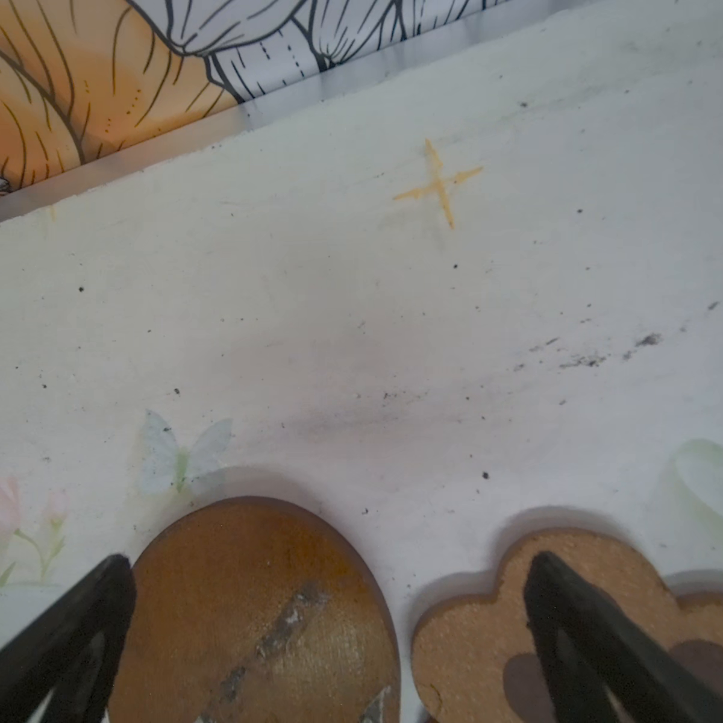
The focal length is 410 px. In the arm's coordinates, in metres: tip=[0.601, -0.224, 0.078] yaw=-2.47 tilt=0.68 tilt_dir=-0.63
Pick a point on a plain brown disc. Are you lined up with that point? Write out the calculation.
Plain brown disc: at (259, 638)
Going straight down, the gripper lands at: (361, 525)
Error right in the image ≈ -0.035 m
Error up in the image ≈ -0.035 m
Image right, in the arm's axes = (cos(yaw), sin(yaw)) = (cos(-2.47), sin(-2.47)) = (-0.783, -0.622)
Image up, in the arm's axes = (-sin(yaw), cos(yaw)) = (0.622, -0.783)
Move = error right × image right + error up × image up = -0.035 × (-0.783, -0.622) + (-0.035) × (0.622, -0.783) = (0.006, 0.049) m
New position = tip + move = (0.601, -0.224) + (0.006, 0.049) = (0.607, -0.175) m
Length of the move = √(0.006² + 0.049²) = 0.049 m
Lined up (within 0.02 m)? 0.049 ≥ 0.02, so no
